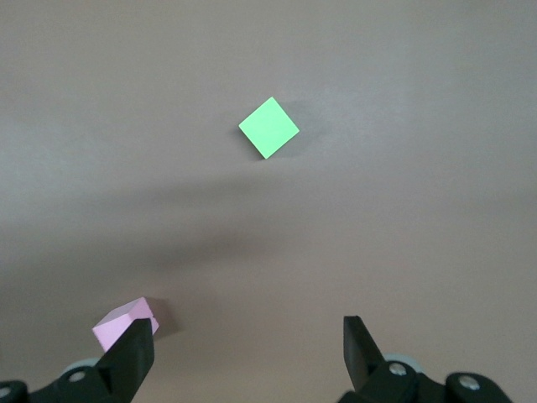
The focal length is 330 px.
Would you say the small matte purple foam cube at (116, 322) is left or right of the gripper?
The small matte purple foam cube at (116, 322)? left.

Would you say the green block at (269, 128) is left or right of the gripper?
The green block at (269, 128)? right.

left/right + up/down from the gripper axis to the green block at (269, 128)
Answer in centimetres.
Move the gripper 1.2 cm right and 12.8 cm up.

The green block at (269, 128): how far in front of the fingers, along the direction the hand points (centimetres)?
The green block at (269, 128): 29.6 cm.

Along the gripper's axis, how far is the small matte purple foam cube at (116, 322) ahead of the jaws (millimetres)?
Around 305 mm to go.

